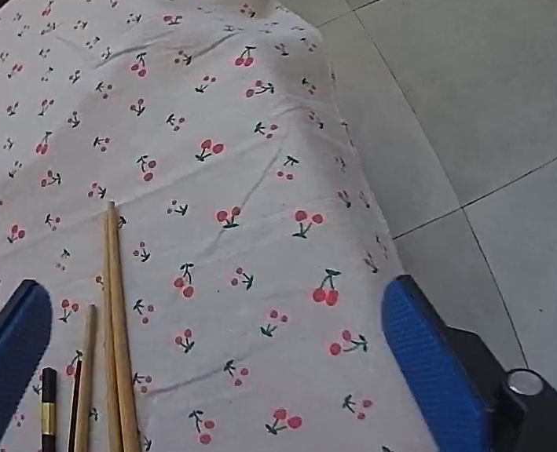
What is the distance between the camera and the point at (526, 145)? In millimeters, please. 473
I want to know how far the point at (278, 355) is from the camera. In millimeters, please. 228
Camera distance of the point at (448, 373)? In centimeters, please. 8.6
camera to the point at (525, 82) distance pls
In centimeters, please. 49.2
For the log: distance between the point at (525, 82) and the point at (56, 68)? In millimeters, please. 491
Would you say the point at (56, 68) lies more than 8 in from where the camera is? yes
